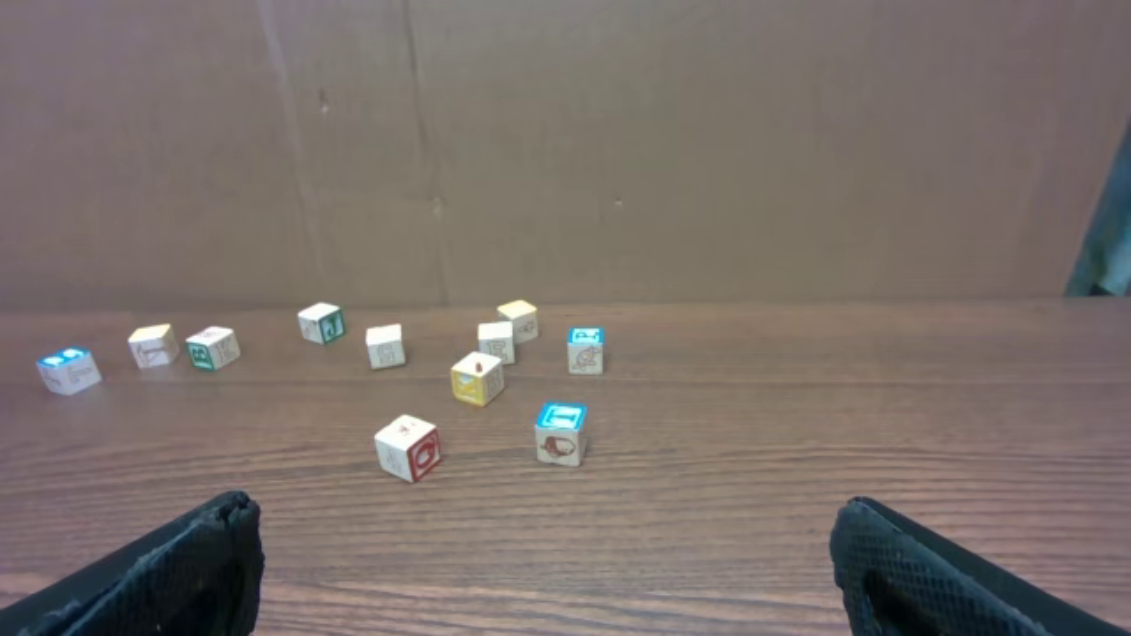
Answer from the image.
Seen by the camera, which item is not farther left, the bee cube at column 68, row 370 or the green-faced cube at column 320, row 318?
the green-faced cube

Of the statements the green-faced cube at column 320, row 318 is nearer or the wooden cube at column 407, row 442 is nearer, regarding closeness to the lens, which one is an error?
the green-faced cube is nearer

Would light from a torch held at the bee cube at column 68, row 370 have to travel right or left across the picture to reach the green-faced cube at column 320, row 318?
right

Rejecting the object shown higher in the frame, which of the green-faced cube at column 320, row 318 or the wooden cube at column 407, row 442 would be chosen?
the wooden cube

